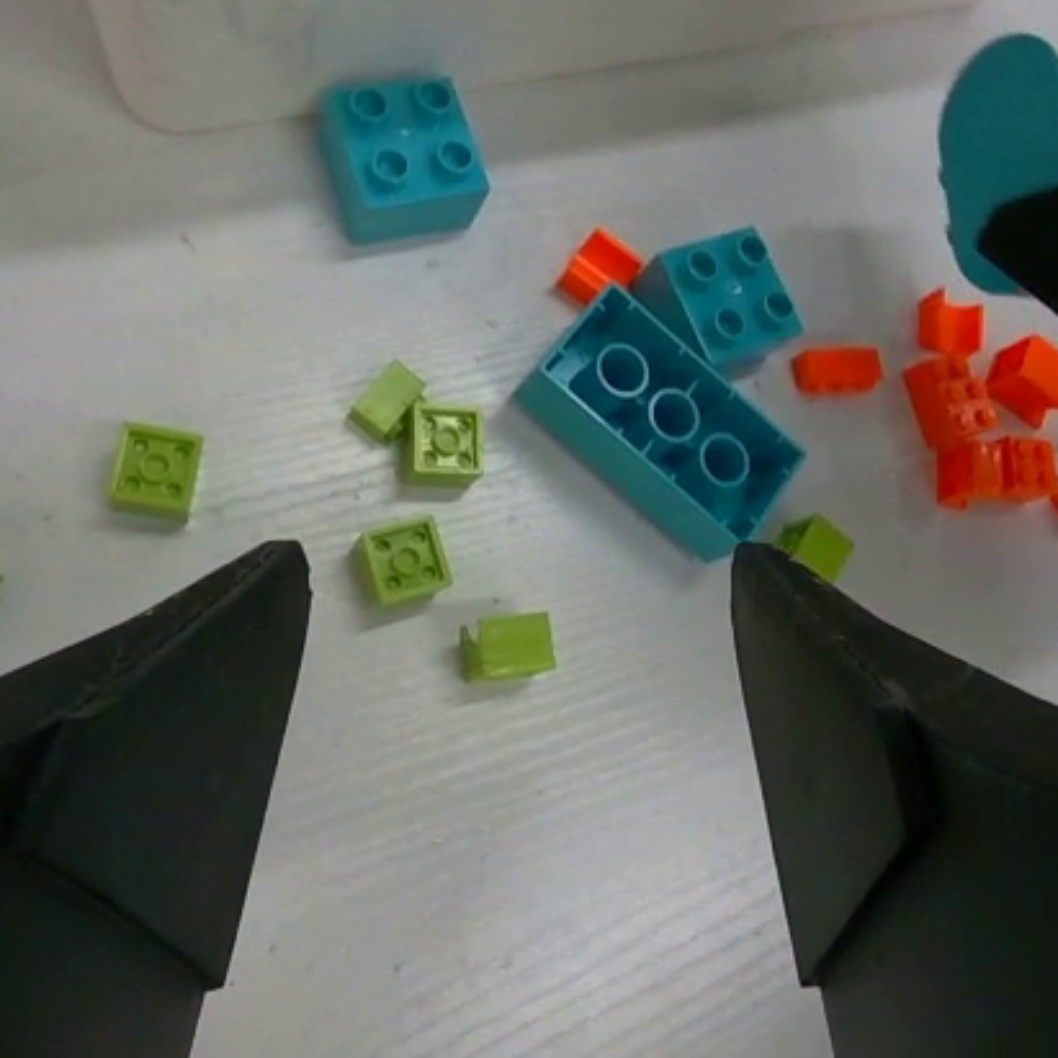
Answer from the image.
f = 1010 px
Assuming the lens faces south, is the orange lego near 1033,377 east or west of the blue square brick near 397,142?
West
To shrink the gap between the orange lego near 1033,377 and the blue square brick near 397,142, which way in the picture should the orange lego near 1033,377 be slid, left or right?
Left
